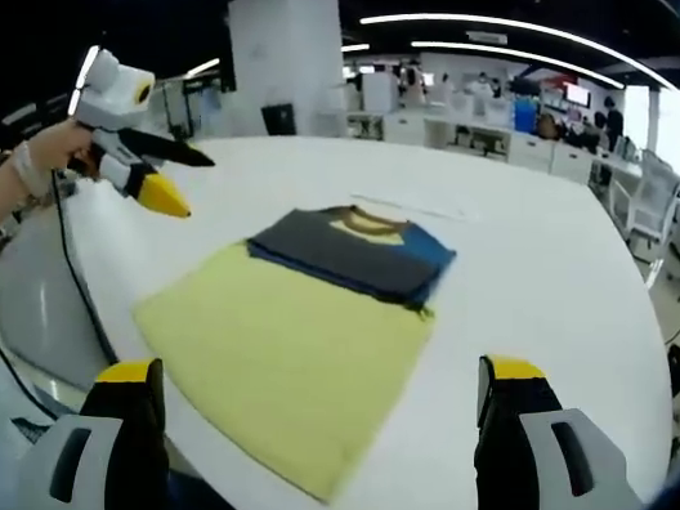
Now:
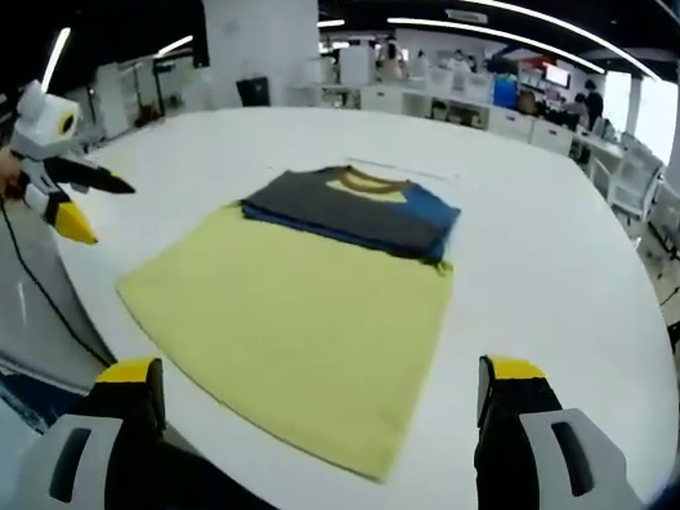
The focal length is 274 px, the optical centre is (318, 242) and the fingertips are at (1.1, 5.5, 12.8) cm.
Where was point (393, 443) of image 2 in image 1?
[344, 472]
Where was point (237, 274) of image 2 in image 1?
[236, 310]
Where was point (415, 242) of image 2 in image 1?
[401, 287]
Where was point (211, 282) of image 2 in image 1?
[214, 316]
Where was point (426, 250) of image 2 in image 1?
[411, 295]
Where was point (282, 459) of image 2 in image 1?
[254, 475]
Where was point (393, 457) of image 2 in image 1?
[341, 485]
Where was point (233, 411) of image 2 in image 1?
[220, 430]
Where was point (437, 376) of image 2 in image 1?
[397, 418]
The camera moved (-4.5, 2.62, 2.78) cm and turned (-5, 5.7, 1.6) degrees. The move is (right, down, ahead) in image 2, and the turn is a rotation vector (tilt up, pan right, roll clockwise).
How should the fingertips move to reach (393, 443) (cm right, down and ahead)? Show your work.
Same point in image 1: (344, 472)
Lens distortion: too large to triangulate
Estimated depth ≈ 15.2 cm
Right of the camera ≈ 5.4 cm
Down from the camera ≈ 14.5 cm
Offset = (right, down, depth) − fingertips = (5.4, 14.5, 15.2) − (1.1, 5.5, 12.8) = (4.3, 9.0, 2.4) cm
If I closed now, would that point be between the fingertips? no
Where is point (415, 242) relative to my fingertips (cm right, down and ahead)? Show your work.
Same point in image 1: (401, 287)
Lens distortion: small
With the camera's turn undone = (401, 287) rotated by (5, -5.7, -1.6) degrees = (372, 260)
Shift in x = 372 − 415 = -43 px
Pixels from centre = 372 − 318 = 54 px
Depth = (focal length × move right − pixels from centre × move ahead) / shift = (274 × (-4.5) − 54 × 2.78) / (-43) = (-1233 − 150.12) / (-43) = -1383.12 / (-43) = 32.2 cm
Right of the camera ≈ 11.8 cm
Down from the camera ≈ 0.1 cm
Offset = (right, down, depth) − fingertips = (11.8, 0.1, 32.2) − (1.1, 5.5, 12.8) = (10.7, -5.4, 19.4) cm
If I closed now, would that point be between the fingertips? no
